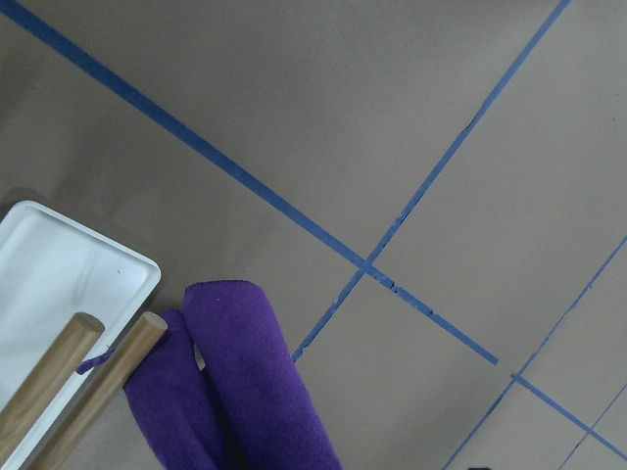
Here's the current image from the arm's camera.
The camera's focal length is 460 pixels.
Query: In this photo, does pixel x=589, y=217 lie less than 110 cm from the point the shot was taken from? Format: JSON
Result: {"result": true}
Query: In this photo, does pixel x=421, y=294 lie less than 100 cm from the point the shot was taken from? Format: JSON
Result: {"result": true}
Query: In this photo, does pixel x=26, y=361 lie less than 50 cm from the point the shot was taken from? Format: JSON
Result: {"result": true}
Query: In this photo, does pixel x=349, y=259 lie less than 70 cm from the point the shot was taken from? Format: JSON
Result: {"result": true}
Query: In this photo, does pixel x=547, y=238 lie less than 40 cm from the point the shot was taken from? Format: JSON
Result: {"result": false}
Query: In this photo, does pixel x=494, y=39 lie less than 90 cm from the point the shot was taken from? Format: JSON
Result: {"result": true}
